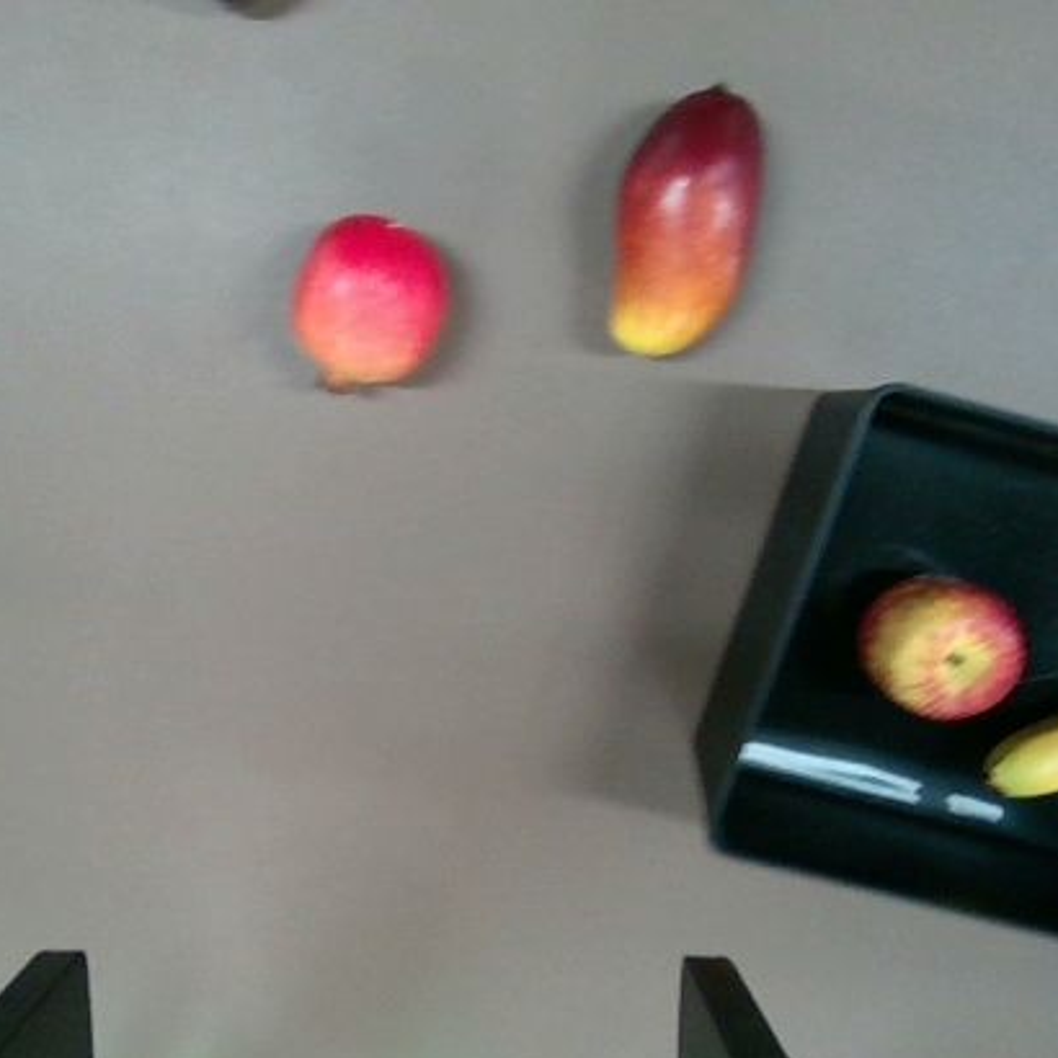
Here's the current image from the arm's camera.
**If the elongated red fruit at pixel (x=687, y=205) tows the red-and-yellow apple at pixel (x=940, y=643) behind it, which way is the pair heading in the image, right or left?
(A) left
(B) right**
(A)

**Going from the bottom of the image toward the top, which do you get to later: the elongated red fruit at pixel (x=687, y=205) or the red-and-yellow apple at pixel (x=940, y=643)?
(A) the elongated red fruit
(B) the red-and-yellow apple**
(A)

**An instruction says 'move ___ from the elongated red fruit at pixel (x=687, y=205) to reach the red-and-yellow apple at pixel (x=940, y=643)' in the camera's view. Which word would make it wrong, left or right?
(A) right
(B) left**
(B)

